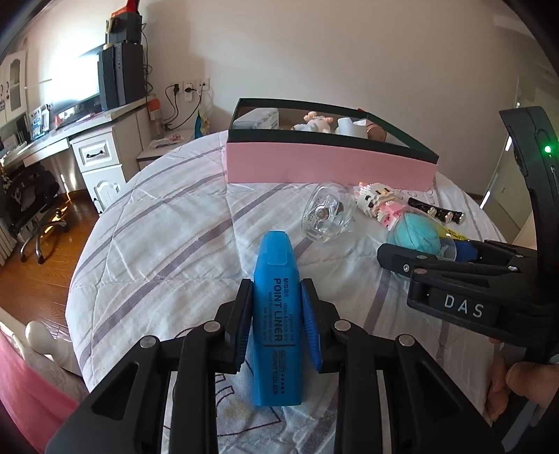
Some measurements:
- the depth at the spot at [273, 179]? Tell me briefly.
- The depth is 227 mm.
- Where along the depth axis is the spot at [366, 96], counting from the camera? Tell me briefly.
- Approximately 1194 mm.
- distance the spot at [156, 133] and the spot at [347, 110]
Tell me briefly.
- roughly 1169 mm
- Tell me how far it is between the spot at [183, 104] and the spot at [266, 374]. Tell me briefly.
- Looks like 1427 mm.
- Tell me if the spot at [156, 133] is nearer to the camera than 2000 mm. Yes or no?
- Yes.
